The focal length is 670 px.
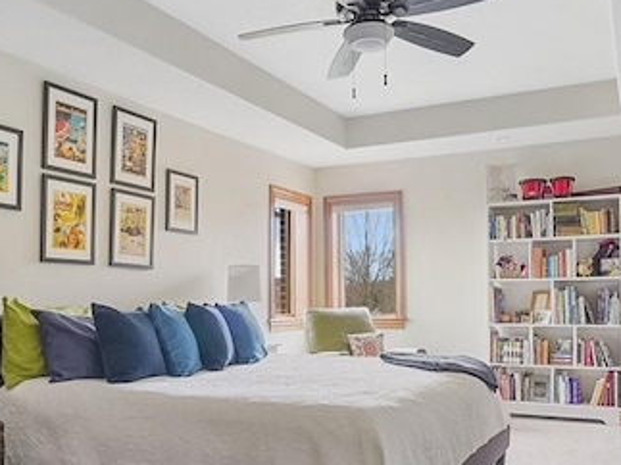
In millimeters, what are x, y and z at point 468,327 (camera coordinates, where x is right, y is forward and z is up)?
(1453, 6256, -894)

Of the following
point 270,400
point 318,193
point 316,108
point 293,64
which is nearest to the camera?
point 270,400

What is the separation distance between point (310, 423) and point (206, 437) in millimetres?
456

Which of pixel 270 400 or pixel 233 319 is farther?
pixel 233 319

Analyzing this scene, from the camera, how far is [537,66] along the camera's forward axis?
483 cm

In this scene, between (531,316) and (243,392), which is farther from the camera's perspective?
(531,316)

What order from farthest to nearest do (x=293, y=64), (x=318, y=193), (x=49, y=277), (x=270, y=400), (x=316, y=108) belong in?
(x=318, y=193)
(x=316, y=108)
(x=293, y=64)
(x=49, y=277)
(x=270, y=400)

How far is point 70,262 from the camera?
392cm

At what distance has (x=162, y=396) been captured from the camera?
2704 mm

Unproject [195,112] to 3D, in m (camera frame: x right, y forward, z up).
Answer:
(-0.82, 4.78, 0.84)

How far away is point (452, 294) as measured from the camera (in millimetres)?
6349

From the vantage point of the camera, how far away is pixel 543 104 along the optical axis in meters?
5.40

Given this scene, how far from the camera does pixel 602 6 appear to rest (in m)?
3.86

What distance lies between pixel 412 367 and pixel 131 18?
2.39m

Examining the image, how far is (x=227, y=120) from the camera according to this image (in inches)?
197

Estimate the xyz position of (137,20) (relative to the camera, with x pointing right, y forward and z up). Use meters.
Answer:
(-0.93, 3.62, 1.12)

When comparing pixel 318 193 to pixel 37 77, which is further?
pixel 318 193

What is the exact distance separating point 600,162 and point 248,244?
3.07 metres

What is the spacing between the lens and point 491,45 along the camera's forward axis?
174 inches

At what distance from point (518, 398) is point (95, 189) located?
3.93 meters

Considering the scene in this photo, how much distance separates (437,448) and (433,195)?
418cm

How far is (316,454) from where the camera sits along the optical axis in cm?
228

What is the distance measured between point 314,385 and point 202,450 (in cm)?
66
